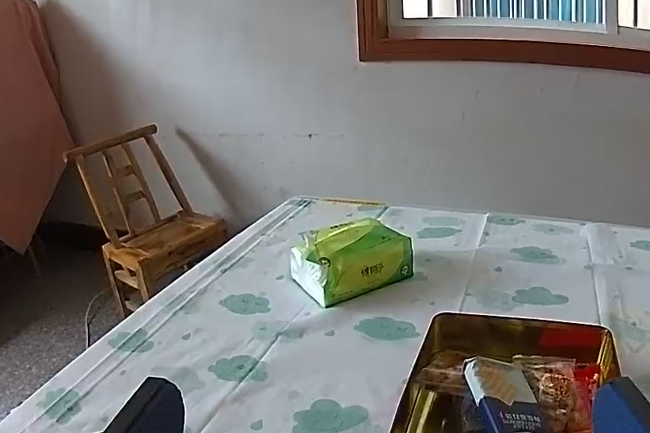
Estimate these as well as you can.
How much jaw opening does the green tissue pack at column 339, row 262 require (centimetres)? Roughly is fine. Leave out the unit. 9
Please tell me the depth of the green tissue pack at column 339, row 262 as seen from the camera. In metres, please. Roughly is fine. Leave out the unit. 0.58
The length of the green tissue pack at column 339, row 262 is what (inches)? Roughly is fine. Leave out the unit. 6
